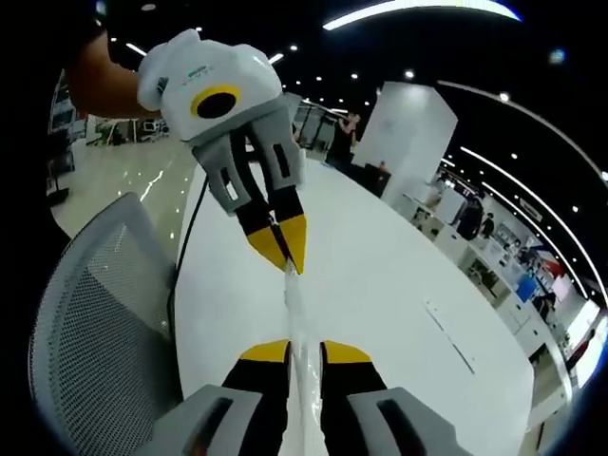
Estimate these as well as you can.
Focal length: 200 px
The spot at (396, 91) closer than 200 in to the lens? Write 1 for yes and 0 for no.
1

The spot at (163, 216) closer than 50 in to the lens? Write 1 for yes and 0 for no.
0

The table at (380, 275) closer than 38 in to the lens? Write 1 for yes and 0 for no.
1

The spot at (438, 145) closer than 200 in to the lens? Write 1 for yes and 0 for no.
1

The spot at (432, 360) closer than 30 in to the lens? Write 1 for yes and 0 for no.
1

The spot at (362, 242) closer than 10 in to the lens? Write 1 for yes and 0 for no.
0

